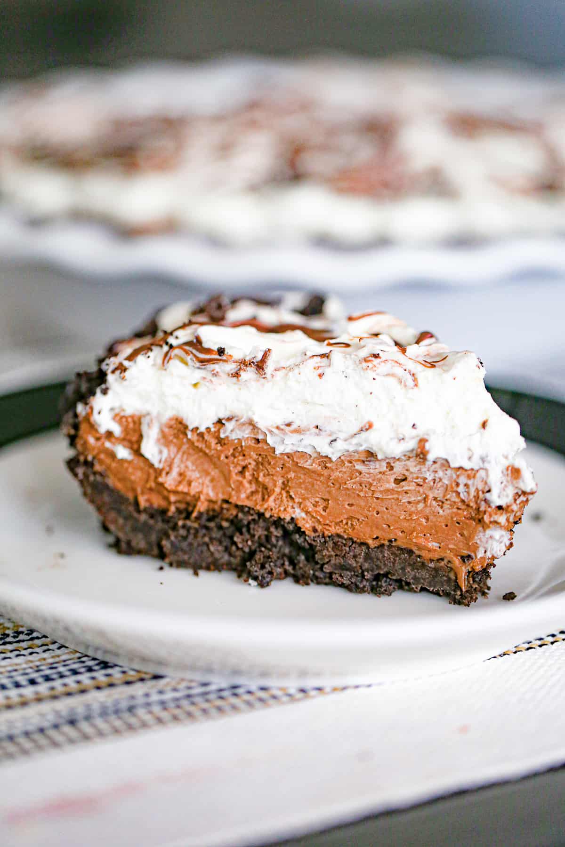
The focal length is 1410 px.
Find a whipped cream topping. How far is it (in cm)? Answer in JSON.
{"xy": [313, 388], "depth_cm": 30.7}
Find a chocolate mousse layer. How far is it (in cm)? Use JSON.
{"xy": [307, 490], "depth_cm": 31.9}
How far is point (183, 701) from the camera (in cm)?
27.7
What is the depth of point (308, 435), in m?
0.311
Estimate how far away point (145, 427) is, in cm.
32.4
